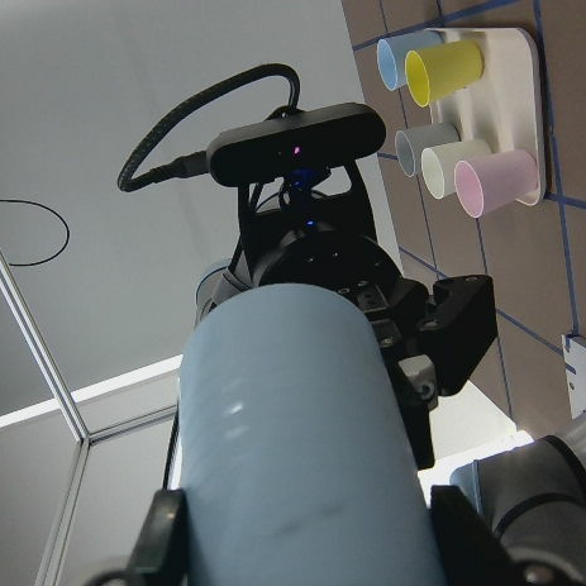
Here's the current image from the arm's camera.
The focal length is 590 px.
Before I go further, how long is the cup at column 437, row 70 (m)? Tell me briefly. Judging from the image, the cup at column 437, row 70 is about 0.102 metres long.
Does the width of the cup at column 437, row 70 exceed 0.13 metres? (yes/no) No
